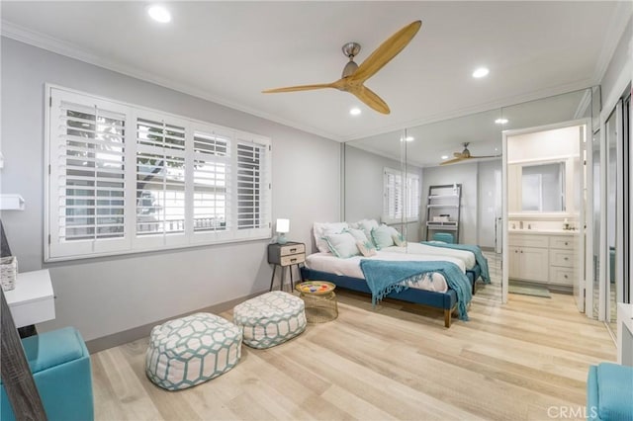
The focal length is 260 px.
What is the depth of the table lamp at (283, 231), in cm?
378.7
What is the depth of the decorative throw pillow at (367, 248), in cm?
403.3
